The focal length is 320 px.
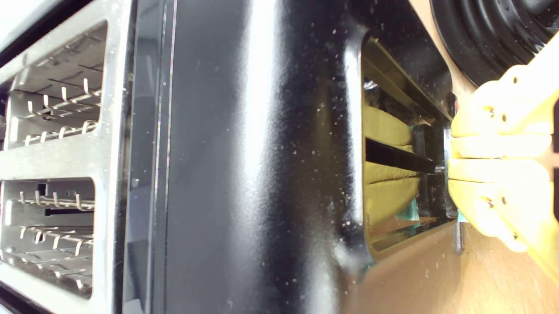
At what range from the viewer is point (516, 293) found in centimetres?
24.4

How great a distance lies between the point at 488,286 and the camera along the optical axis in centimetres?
25.5

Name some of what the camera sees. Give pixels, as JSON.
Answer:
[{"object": "toaster", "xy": [244, 174]}]

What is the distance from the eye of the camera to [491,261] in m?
0.255
